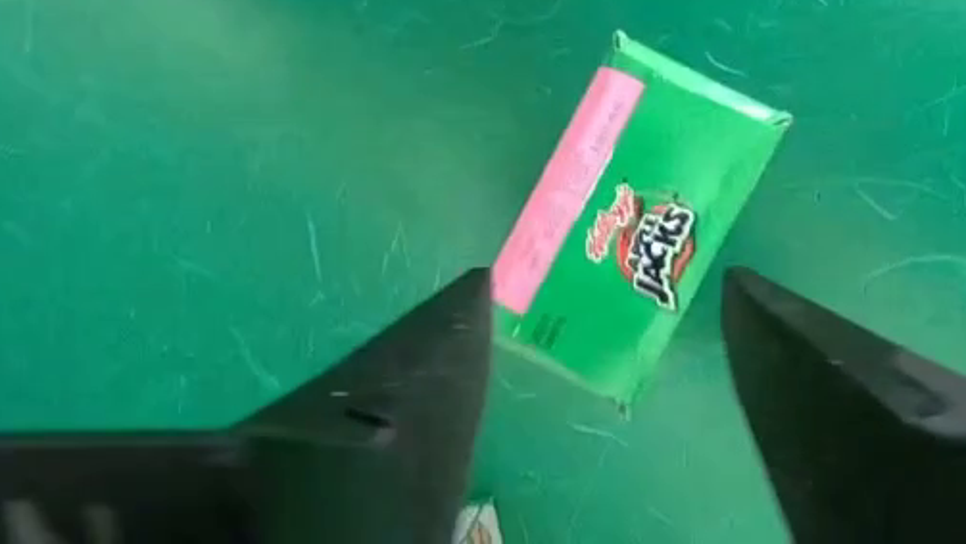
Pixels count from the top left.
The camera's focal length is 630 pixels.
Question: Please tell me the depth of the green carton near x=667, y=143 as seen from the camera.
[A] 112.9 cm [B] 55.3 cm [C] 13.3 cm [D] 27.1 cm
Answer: [C]

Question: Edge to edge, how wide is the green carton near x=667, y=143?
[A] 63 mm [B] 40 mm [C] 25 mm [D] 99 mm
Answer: [B]

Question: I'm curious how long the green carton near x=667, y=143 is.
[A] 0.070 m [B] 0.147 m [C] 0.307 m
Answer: [A]

